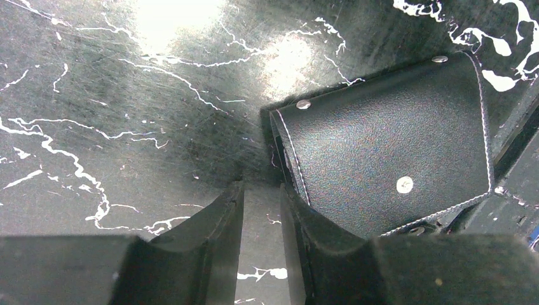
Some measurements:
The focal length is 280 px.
How wide is the black card holder, for grasping purposes?
approx. 102 mm
What's the camera's distance to the black card holder?
approx. 131 mm
